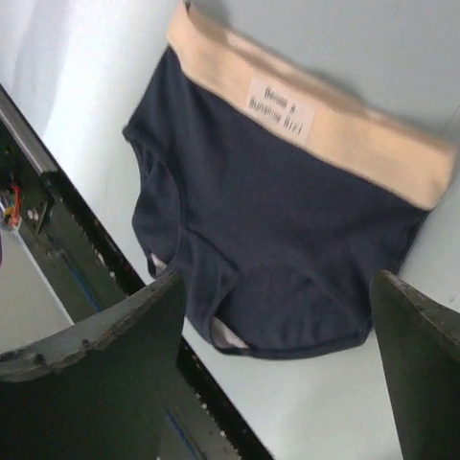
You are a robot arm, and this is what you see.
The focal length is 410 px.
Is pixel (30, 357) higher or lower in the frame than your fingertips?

Lower.

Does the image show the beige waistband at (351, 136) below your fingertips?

No.

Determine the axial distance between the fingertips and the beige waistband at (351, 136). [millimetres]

Around 146 mm.

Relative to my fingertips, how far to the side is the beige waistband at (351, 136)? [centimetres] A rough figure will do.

5 cm to the right.

